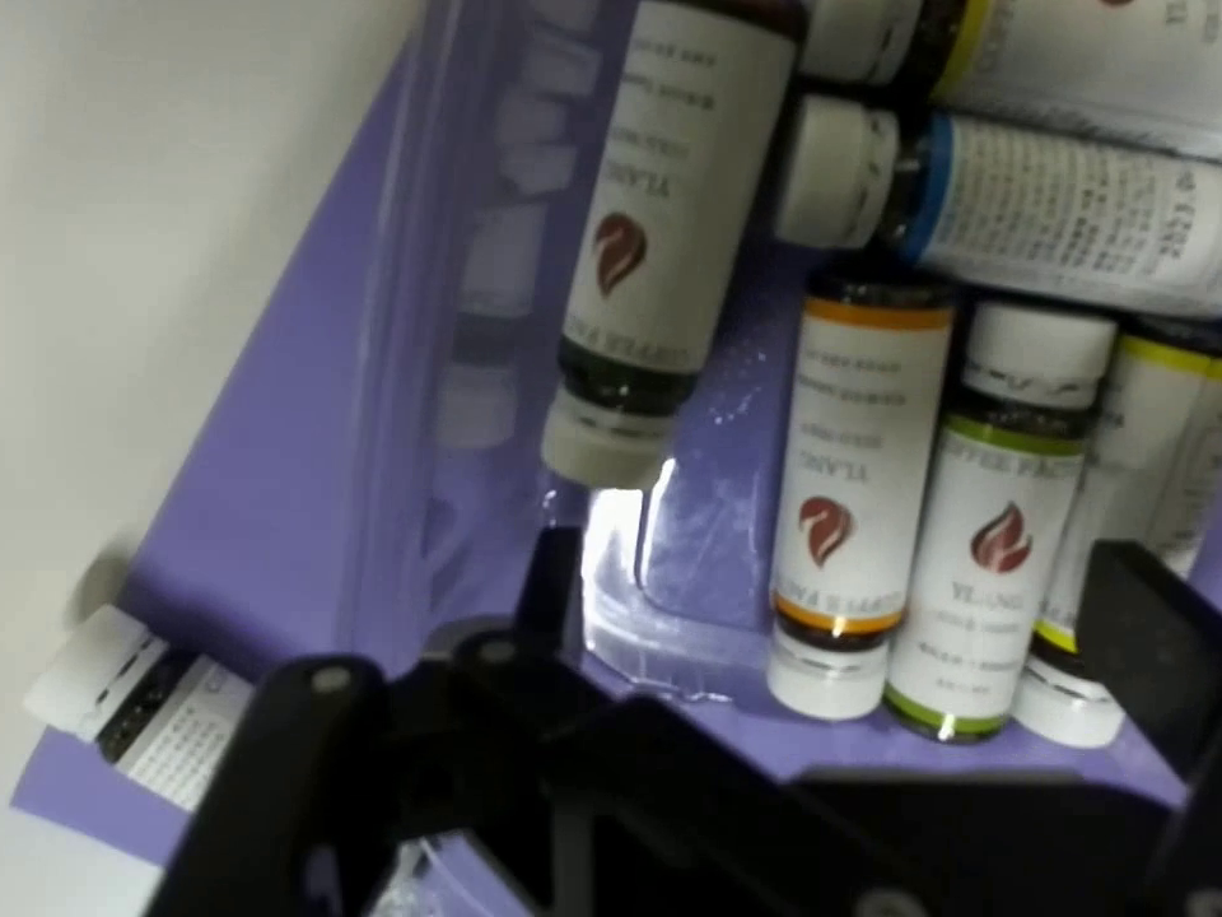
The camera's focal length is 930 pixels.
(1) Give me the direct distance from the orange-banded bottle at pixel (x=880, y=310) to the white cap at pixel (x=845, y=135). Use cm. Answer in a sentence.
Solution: The white cap at pixel (x=845, y=135) lies at a distance from the orange-banded bottle at pixel (x=880, y=310) of about 2.6 centimeters.
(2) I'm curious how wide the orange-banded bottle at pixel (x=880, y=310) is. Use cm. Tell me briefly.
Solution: The orange-banded bottle at pixel (x=880, y=310) is roughly 2.3 centimeters across.
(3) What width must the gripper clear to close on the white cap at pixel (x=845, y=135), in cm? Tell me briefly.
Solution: The white cap at pixel (x=845, y=135) is roughly 1.6 centimeters across.
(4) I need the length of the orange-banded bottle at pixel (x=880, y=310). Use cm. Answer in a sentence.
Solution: Along its longest axis, the orange-banded bottle at pixel (x=880, y=310) measures 8.1 centimeters.
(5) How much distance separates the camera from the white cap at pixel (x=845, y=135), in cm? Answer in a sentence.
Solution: The white cap at pixel (x=845, y=135) lies at roughly 13.4 centimeters from the camera.
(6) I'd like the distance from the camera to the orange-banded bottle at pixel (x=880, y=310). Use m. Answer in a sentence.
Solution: Relative to the camera, the orange-banded bottle at pixel (x=880, y=310) sits at a depth of 0.142 meters.
